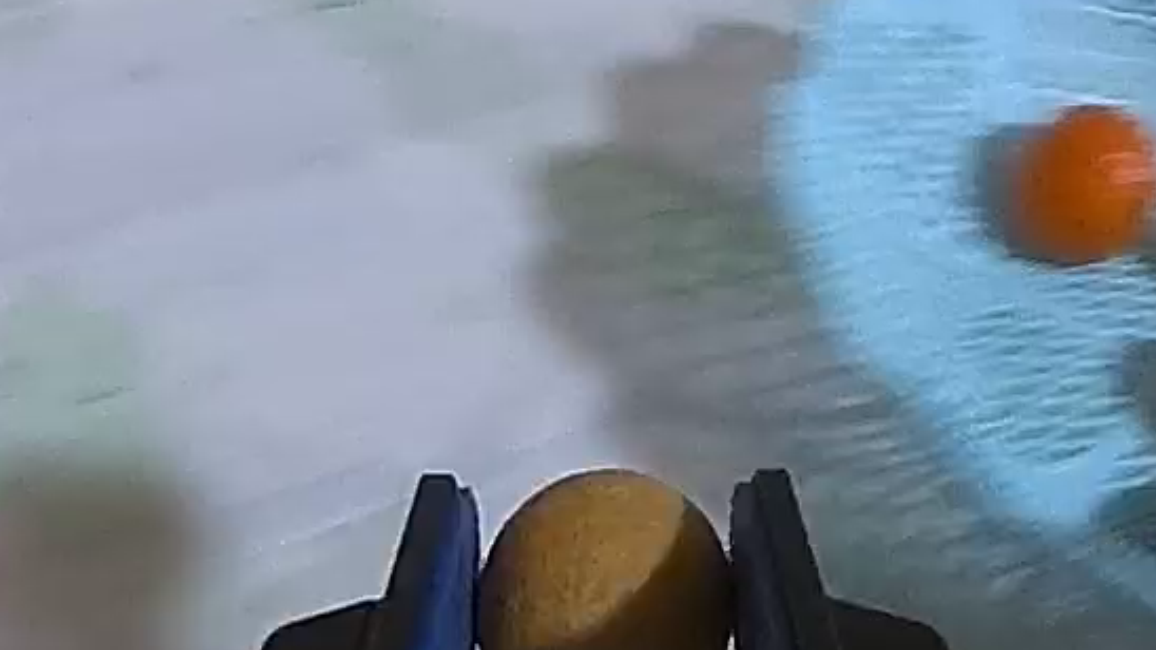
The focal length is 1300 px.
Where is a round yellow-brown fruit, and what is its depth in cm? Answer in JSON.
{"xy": [610, 583], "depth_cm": 10.9}
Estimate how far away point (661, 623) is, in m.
0.109
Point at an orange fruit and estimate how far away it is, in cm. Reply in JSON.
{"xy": [1091, 174], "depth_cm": 29.2}
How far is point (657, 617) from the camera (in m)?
0.108
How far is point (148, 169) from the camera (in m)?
0.297
